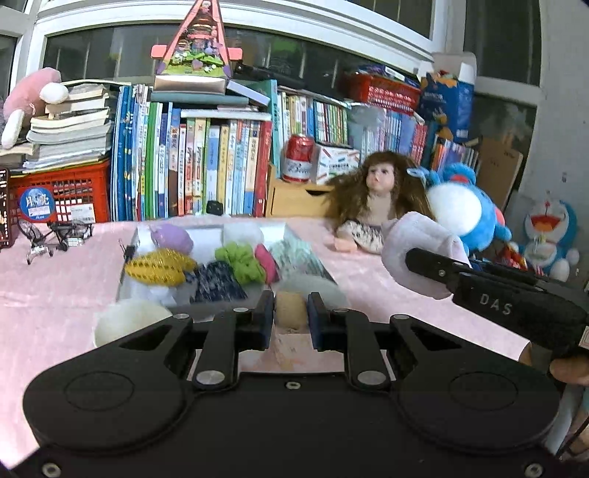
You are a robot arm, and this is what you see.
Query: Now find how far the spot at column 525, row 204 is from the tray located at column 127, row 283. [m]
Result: ~0.983 meters
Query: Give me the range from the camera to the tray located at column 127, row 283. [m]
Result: ~0.306 meters
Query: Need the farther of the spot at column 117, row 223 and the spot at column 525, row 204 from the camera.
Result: The spot at column 525, row 204
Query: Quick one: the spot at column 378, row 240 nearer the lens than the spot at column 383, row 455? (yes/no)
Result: No
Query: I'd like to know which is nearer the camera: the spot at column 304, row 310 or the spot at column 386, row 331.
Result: The spot at column 386, row 331
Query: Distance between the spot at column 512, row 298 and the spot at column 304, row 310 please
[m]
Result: ~0.111 meters
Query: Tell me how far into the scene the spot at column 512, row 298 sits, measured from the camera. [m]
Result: ~0.105 meters
